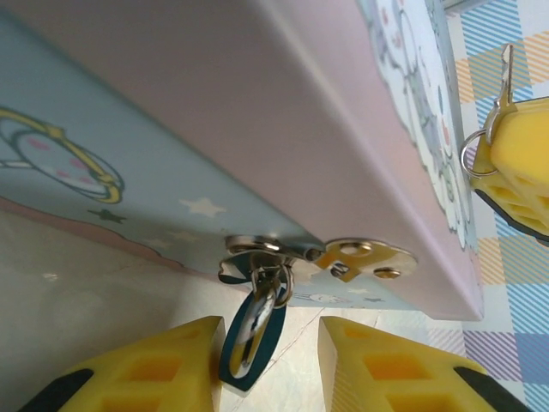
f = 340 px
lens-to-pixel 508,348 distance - 24.0 inches
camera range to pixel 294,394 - 5.7 inches
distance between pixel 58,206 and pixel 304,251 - 1.9 inches
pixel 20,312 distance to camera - 2.7 inches
